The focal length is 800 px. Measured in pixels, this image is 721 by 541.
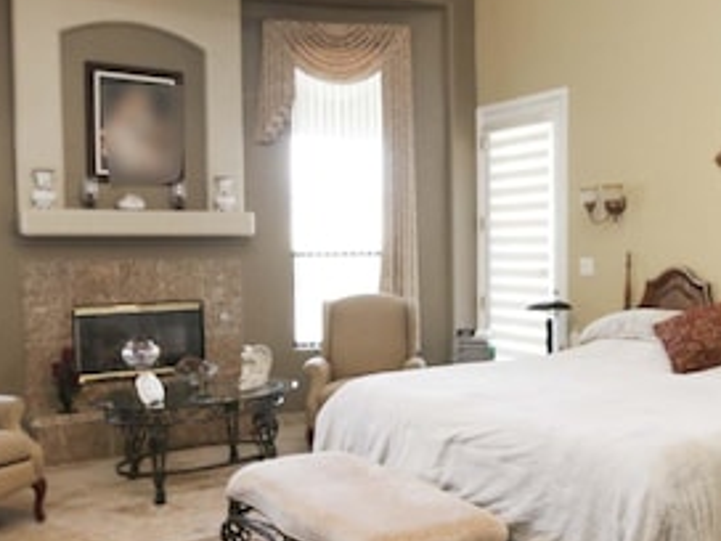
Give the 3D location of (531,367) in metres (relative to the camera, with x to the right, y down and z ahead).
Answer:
(0.85, 0.48, 3.82)

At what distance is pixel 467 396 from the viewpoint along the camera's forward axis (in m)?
3.14

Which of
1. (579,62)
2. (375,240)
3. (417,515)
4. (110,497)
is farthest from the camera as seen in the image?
(375,240)

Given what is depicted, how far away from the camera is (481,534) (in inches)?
92.4

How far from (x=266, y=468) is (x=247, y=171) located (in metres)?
3.45

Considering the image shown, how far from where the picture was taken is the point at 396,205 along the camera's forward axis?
245 inches

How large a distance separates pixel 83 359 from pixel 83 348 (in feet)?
0.23

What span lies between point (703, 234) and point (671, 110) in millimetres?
798

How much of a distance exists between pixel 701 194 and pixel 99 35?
13.1 feet

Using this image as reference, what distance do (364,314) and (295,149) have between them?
1.53 m

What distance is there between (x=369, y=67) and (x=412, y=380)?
3362 millimetres

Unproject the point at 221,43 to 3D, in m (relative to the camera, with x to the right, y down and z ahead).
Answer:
(-0.95, -1.59, 5.90)

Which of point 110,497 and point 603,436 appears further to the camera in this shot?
point 110,497

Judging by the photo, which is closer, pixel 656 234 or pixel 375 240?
pixel 656 234

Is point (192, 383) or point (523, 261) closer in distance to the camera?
point (192, 383)

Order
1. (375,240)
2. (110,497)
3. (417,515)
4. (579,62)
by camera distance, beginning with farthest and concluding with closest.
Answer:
(375,240) → (579,62) → (110,497) → (417,515)

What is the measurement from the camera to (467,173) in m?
6.31

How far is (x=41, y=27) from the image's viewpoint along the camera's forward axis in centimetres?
536

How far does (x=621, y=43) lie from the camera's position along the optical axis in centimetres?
507

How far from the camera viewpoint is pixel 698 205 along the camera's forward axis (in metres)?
4.52

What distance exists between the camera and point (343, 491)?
2.64 metres

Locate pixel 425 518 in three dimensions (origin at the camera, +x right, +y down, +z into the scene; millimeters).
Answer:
(202, 748, 2357)

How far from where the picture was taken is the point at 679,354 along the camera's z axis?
362 centimetres
